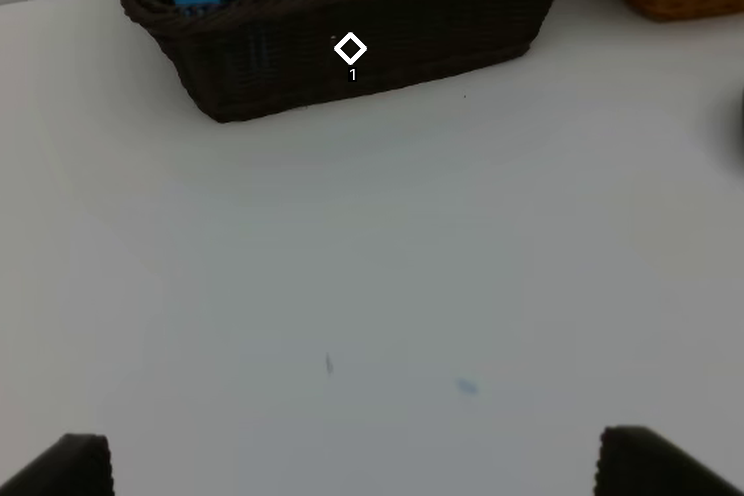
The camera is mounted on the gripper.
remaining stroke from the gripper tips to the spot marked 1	15.5 inches.
